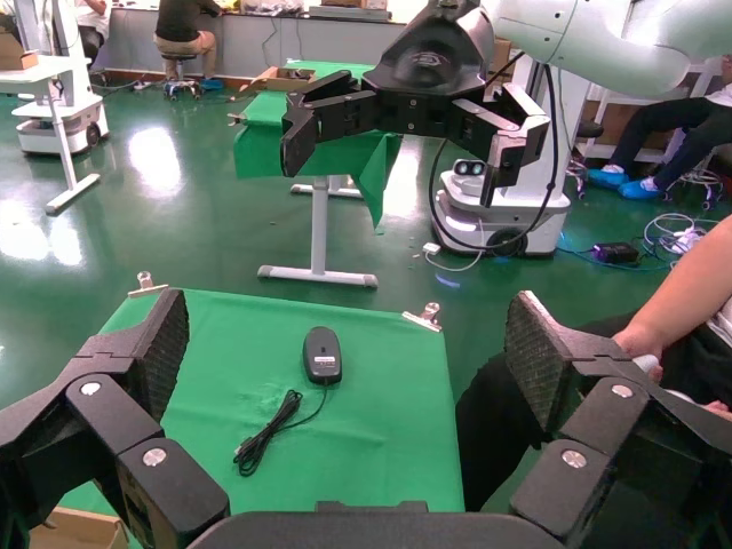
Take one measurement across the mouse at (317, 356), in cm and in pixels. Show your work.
Real size: about 6.4 cm
Endpoints: (303, 356), (341, 356)
Size in pixels = 341 - 303 = 38 px
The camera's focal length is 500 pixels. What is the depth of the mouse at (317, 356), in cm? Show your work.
Distance = focal length * real size / size in pixels = 500 * 6.4 / 38 = 84.2 cm
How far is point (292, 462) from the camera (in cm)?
69.1
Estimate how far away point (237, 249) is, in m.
2.544
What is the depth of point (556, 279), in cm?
238.4
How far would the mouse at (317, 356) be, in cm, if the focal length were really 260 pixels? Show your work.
Distance = focal length * real size / size in pixels = 260 * 6.4 / 38 = 43.8 cm
